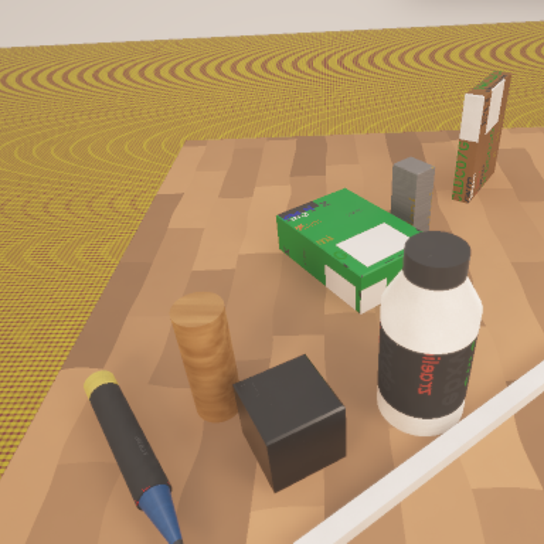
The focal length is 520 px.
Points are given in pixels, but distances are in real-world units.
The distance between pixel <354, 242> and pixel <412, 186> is 0.08 m.
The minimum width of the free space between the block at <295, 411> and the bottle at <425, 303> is 0.03 m.
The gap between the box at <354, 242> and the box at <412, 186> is 0.02 m.
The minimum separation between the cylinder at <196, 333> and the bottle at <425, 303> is 0.08 m.
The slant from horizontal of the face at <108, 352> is 0 degrees.
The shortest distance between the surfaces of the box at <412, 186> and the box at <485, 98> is 0.06 m.
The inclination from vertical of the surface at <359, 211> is 90 degrees.
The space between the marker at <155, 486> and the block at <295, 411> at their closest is 0.04 m.
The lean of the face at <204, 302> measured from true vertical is 90 degrees.
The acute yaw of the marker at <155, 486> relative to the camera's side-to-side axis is 58 degrees.
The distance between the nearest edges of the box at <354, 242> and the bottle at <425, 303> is 0.06 m.
